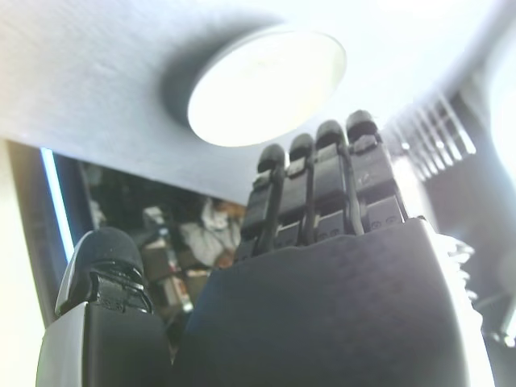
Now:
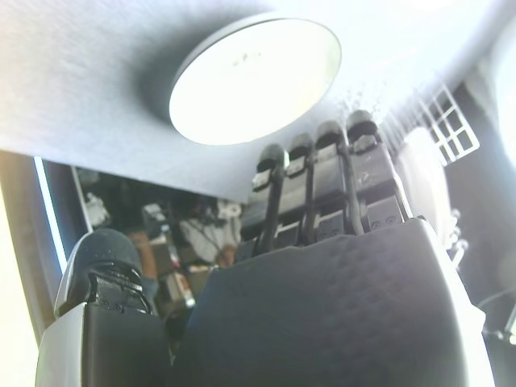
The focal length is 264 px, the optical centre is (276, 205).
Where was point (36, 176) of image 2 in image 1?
[46, 170]
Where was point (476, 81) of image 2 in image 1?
[471, 90]
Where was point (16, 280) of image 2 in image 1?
[27, 274]
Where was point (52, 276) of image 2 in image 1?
[60, 272]
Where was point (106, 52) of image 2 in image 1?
[136, 57]
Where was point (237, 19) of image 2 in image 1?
[254, 30]
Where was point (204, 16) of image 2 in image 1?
[225, 27]
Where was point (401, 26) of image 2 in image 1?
[401, 38]
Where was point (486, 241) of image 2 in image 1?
[481, 244]
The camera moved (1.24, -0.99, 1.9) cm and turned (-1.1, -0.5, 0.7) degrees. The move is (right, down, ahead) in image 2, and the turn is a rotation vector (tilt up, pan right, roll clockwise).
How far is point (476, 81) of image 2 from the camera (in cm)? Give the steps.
In image 1: (471, 90)
Lens distortion: small
With the camera's turn undone = (471, 90) rotated by (1.1, 0.5, -0.7) degrees = (475, 81)
Parallax in x = 475 - 476 = -1 px, too small to triangulate
Depth ≈ 56.7 cm
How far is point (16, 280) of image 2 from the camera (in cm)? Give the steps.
In image 1: (27, 274)
Lens distortion: too large to triangulate
Depth ≈ 40.6 cm
